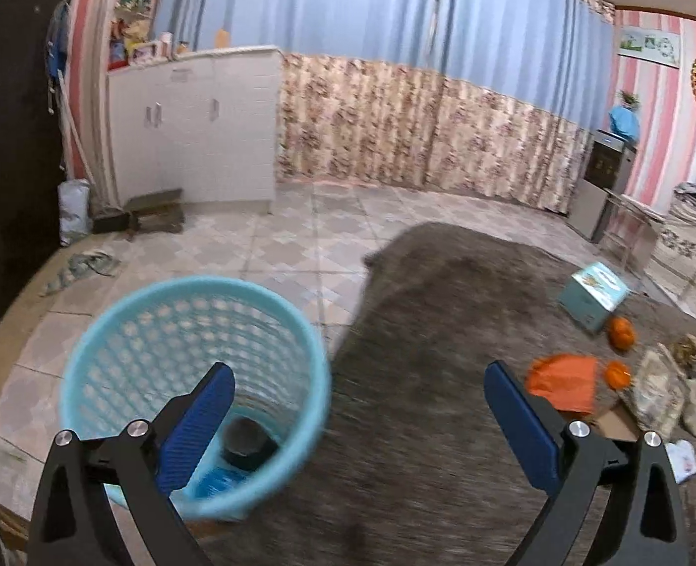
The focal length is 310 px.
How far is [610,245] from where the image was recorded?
6.652 ft

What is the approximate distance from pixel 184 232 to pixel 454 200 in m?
1.953

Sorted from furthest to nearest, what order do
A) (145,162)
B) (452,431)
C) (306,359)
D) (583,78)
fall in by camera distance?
(583,78) → (145,162) → (306,359) → (452,431)

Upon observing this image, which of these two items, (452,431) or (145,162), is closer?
(452,431)

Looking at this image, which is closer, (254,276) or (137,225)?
(254,276)

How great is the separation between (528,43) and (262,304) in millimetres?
2807

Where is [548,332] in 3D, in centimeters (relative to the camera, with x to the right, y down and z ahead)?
(23.5, 5.9, 30.3)

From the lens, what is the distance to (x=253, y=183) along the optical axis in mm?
1569

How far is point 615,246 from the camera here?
1.978 metres

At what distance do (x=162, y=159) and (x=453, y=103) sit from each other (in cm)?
202.3

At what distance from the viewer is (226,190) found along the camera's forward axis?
5.095ft

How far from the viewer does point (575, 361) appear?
0.775 feet

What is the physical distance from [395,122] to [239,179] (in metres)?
1.217

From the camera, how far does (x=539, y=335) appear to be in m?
0.298

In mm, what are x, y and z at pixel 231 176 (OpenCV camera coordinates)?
(-636, -576, 1514)

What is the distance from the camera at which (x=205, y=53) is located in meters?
1.069

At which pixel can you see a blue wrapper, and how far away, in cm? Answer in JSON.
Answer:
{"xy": [219, 482], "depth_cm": 29.8}

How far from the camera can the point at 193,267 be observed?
119.6cm

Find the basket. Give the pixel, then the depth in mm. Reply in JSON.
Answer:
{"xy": [151, 360], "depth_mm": 308}
